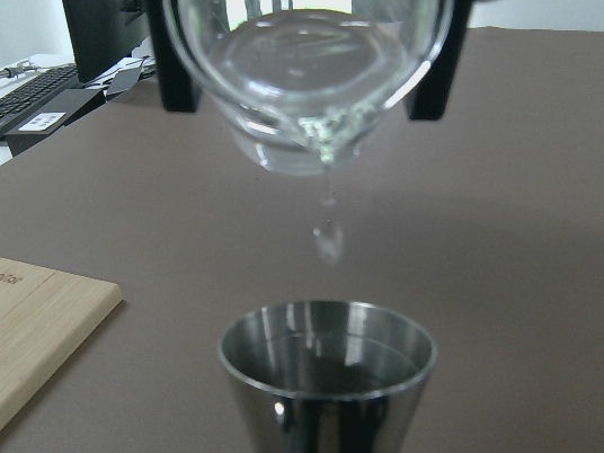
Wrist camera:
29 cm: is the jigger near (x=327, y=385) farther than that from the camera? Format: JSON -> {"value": false}
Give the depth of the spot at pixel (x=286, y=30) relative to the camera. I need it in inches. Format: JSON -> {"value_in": 3.8}
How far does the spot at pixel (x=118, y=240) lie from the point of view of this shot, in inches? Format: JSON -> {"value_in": 20.3}
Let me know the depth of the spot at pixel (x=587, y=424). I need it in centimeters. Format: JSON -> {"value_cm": 32.7}
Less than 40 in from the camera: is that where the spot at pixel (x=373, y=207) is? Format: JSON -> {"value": true}
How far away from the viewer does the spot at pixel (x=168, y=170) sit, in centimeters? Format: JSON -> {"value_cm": 64.2}
